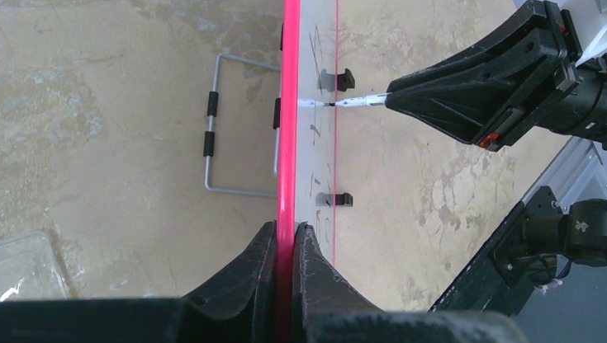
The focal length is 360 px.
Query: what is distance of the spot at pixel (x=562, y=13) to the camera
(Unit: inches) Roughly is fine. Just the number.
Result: 10
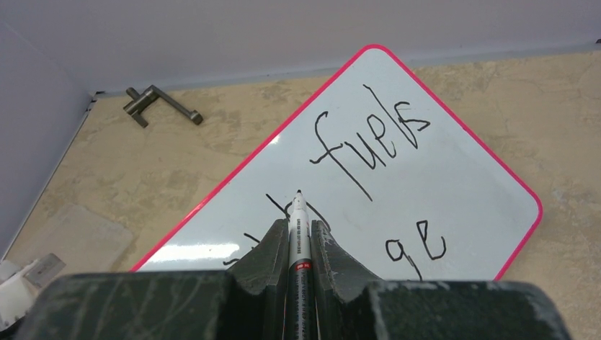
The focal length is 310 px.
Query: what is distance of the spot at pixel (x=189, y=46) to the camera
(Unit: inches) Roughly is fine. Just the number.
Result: 26
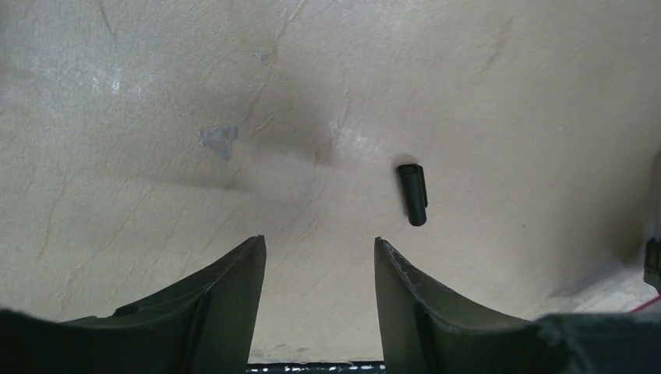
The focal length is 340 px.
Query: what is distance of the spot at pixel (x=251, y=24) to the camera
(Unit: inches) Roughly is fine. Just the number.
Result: 5
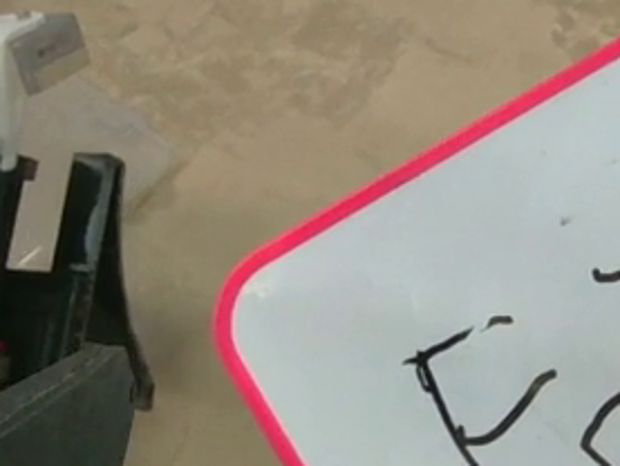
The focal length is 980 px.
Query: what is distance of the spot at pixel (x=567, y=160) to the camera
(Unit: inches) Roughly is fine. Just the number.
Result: 12
